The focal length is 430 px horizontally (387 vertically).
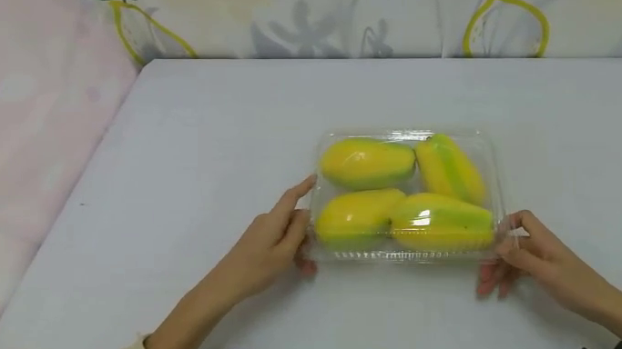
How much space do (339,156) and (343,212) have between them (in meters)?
0.070

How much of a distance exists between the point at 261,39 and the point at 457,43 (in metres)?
0.311

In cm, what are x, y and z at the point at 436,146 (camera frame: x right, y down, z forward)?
(14.2, -3.4, 47.2)

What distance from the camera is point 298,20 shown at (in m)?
0.634

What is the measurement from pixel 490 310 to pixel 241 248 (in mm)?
264

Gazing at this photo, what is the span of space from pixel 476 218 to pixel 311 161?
0.653 ft

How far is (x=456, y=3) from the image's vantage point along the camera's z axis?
0.564 metres

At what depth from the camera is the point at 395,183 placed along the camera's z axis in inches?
19.02

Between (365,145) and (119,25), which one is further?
(119,25)

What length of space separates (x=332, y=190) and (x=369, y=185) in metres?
0.042

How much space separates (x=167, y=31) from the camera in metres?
0.699

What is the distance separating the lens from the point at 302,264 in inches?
18.78

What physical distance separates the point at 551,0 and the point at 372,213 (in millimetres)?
414

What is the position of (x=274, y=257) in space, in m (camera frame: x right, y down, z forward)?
(-0.031, 0.086, 0.440)

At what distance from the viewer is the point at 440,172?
18.63 inches

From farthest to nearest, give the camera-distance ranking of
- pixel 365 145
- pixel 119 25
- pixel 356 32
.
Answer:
1. pixel 119 25
2. pixel 356 32
3. pixel 365 145

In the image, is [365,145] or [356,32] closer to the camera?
[365,145]

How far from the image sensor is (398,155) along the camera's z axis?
47.9cm

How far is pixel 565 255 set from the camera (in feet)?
1.227

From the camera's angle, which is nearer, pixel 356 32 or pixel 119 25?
pixel 356 32

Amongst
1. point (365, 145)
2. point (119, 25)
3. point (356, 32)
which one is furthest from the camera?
point (119, 25)

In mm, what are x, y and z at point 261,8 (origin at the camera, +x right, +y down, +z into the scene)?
(-73, -270, 624)

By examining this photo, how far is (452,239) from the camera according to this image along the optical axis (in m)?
0.421
